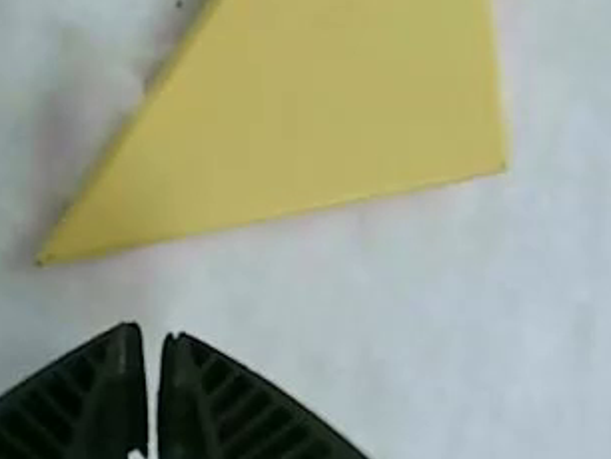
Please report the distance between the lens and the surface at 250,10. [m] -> Looks like 0.140 metres.
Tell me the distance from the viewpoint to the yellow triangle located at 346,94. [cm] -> That's 14.5 centimetres.
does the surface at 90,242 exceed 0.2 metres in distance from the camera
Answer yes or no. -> no
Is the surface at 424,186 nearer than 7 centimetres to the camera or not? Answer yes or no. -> no
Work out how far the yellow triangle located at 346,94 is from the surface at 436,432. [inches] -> About 2.4 inches.
